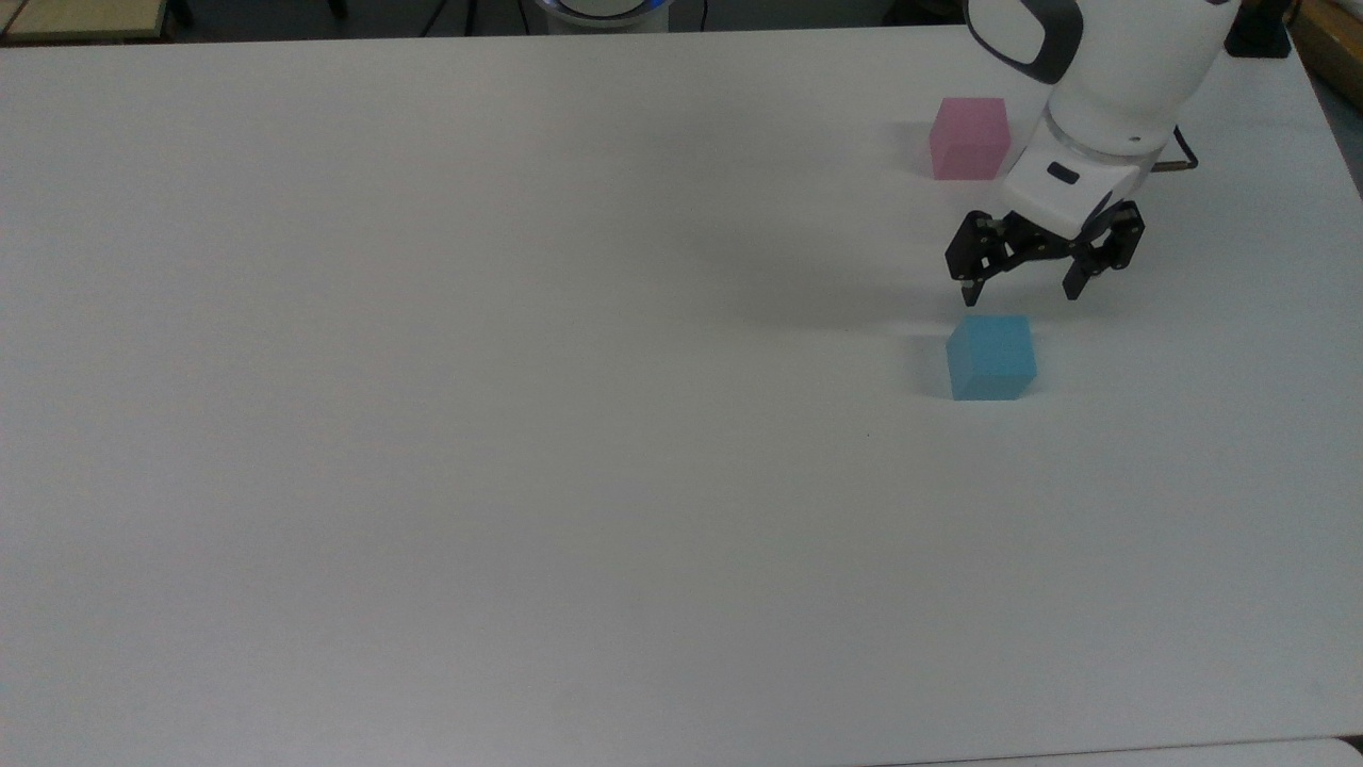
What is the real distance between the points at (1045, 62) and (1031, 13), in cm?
3.5
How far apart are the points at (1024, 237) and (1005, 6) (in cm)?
20.1
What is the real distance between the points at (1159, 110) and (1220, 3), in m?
0.076
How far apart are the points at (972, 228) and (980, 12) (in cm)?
17.8
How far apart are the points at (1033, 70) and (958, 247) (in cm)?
18.5
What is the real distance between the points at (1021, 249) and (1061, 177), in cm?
12.5
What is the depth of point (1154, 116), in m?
0.632
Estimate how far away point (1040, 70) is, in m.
0.651
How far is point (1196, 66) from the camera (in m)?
0.596
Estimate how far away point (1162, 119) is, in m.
0.639
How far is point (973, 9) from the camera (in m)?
0.669
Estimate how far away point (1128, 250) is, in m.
0.800
